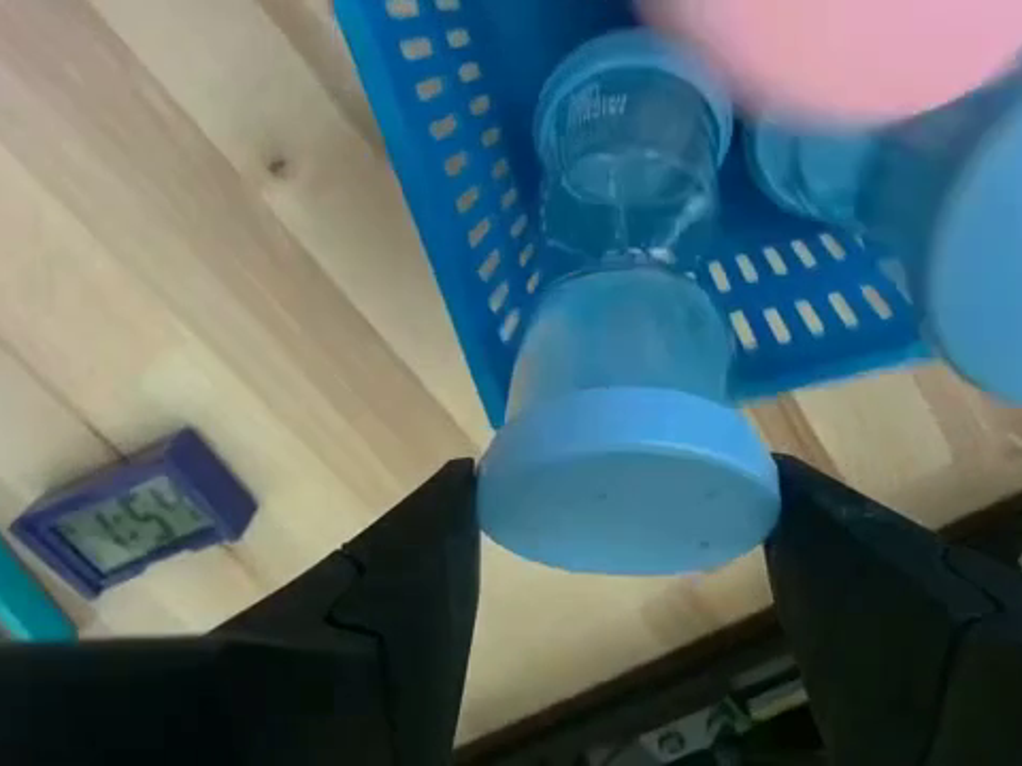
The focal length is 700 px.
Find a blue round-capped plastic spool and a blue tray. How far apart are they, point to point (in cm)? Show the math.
Blue round-capped plastic spool: pixel (627, 471), depth ≈ 8.8 cm
Blue tray: pixel (456, 56), depth ≈ 13.3 cm
Offset in the image plane ≈ 7.9 cm
Depth offset = 13.3 - 8.8 = 4.5 cm
Total distance = √(offset in the image plane² + depth offset²) = √(7.9² + 4.5²) = 9.1 cm
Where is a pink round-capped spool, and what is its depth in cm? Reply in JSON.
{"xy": [839, 62], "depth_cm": 7.0}
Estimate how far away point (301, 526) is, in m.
0.228
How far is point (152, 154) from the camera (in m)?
0.173
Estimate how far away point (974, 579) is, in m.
0.067
